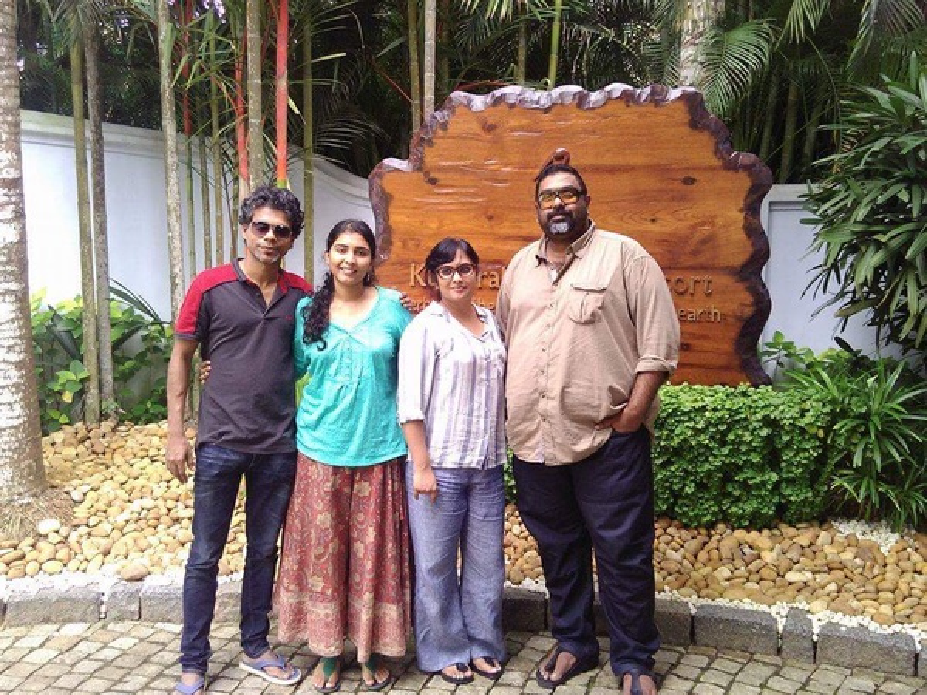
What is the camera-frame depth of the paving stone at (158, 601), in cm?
350.0
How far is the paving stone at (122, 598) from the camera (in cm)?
350.8
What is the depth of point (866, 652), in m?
3.123
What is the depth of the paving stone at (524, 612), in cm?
340.0
